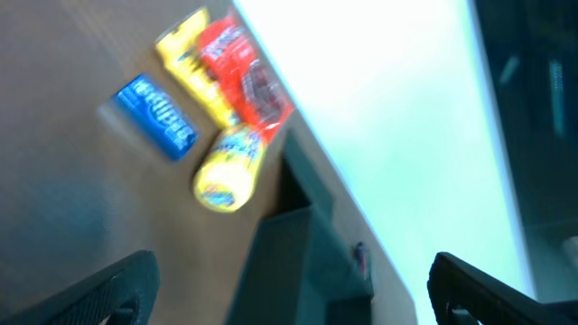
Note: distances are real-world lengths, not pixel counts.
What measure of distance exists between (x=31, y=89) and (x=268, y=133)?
22.1 centimetres

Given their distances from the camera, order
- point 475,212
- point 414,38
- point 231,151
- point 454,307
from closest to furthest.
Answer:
point 454,307, point 231,151, point 414,38, point 475,212

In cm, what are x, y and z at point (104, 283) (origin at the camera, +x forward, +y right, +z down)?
(7.1, -4.6, 2.9)

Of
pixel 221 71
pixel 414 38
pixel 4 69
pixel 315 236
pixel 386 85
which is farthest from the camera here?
pixel 386 85

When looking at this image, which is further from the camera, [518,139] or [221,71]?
[518,139]

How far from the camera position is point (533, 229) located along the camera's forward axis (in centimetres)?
82.5

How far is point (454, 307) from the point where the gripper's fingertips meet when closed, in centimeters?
4.9

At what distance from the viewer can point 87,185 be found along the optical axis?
0.211m

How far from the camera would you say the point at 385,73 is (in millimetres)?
619

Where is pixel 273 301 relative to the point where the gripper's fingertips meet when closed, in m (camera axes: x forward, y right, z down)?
(0.185, -0.016, 0.098)

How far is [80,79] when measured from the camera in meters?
0.230

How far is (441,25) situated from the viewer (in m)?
0.555

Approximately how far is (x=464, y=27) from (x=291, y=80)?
35.2cm

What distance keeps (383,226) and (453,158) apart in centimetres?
28.6

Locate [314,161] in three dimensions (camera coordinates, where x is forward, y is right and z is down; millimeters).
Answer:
(628, 50, -4)

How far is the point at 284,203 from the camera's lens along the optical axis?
45.5 cm

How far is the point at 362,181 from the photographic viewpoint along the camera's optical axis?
2.591 ft

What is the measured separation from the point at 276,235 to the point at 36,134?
0.243 m

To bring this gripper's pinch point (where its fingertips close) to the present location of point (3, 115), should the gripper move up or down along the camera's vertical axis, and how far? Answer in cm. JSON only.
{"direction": "up", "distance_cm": 6.4}

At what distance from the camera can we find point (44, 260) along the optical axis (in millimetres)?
176

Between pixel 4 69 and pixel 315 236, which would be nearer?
pixel 4 69

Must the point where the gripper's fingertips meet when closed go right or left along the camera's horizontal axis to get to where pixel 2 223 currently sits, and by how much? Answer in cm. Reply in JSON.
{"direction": "left", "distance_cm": 16.3}

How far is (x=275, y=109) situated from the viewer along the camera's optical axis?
36.9 centimetres

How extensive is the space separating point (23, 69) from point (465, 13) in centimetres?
64.9

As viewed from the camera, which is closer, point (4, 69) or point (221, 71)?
point (4, 69)

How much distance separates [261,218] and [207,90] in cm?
17.4

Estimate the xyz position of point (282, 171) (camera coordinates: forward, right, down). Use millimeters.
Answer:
(482, -15, 14)
